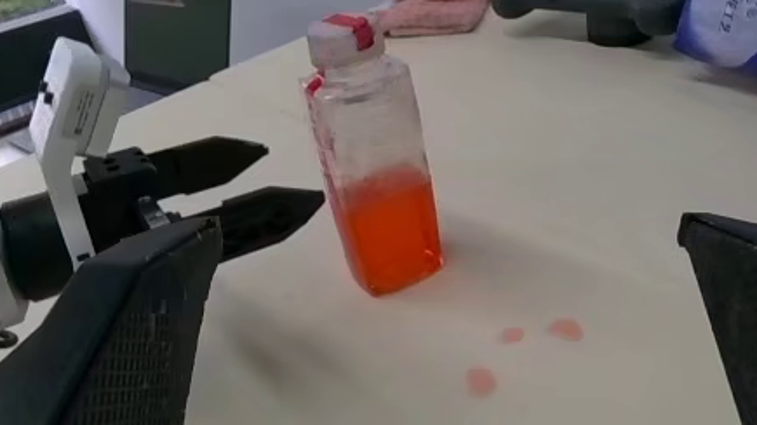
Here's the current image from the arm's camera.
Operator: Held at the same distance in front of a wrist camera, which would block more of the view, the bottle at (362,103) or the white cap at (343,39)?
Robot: The bottle
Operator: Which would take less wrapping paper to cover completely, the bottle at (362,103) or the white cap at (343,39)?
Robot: The white cap
